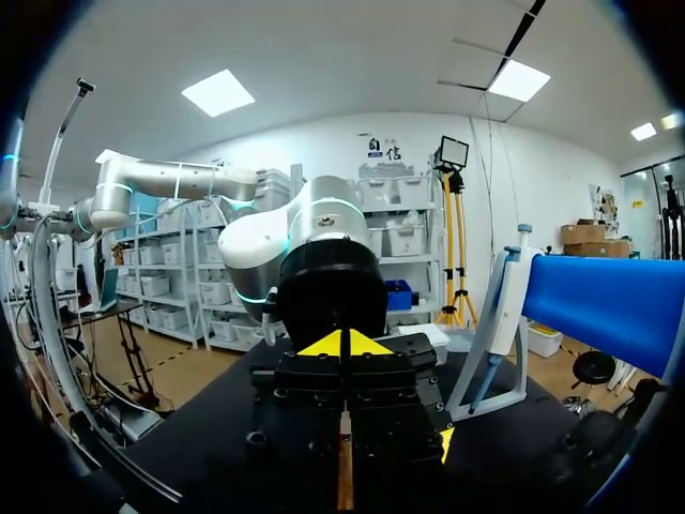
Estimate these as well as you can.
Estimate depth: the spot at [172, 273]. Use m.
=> 2.513
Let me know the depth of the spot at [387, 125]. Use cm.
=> 229.8
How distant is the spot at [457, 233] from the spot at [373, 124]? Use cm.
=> 155.1
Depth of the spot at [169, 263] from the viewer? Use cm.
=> 200.7
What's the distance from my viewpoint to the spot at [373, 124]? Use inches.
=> 91.1
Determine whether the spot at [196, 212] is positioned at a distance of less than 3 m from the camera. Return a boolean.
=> True
